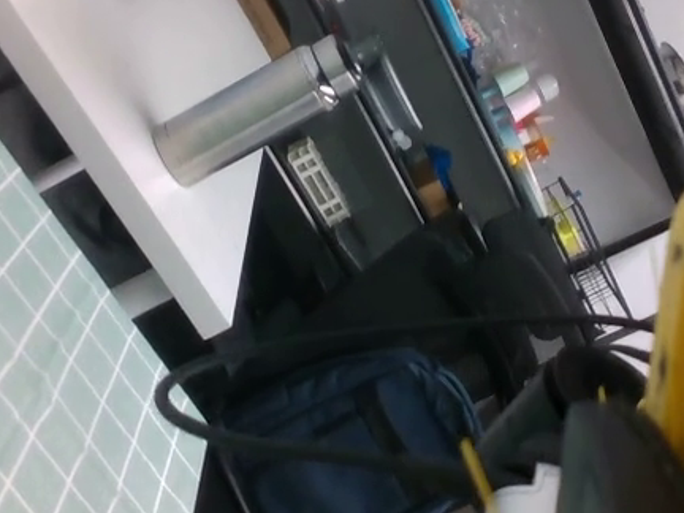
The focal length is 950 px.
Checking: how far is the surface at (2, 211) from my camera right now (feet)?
2.2
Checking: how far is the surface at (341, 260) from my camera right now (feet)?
8.8
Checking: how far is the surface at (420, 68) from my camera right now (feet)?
8.6
